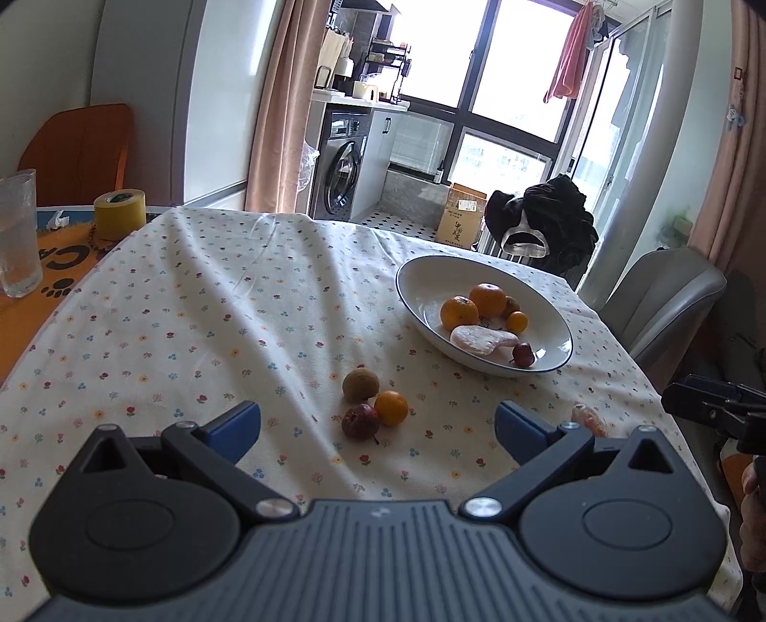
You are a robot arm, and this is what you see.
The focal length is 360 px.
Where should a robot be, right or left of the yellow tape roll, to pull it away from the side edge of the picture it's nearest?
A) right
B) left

A

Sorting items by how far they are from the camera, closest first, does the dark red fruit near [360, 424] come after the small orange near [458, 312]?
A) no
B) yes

A

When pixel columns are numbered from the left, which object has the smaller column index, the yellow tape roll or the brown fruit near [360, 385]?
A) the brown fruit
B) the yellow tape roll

B

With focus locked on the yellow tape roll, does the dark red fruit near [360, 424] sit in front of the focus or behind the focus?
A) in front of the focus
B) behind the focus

A

